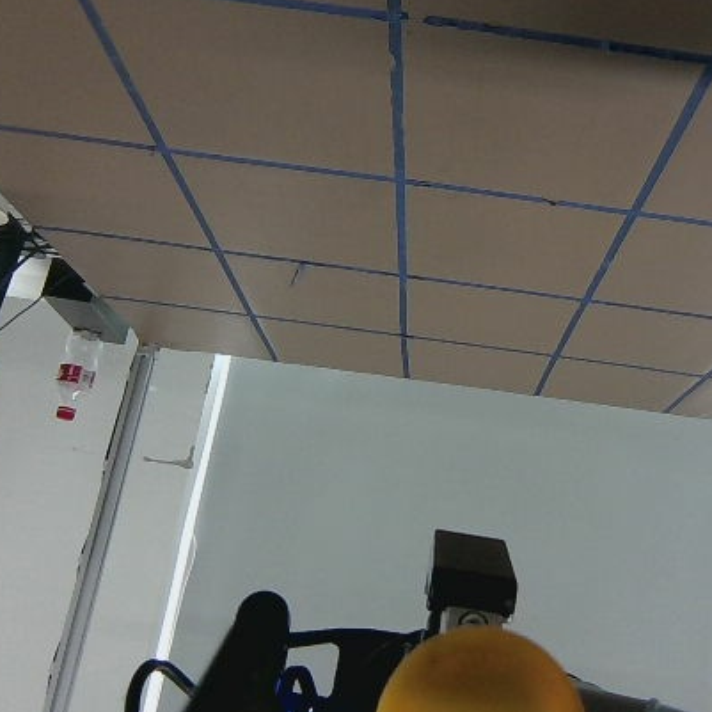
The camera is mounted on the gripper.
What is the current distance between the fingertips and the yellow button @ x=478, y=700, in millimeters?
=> Approximately 14 mm.
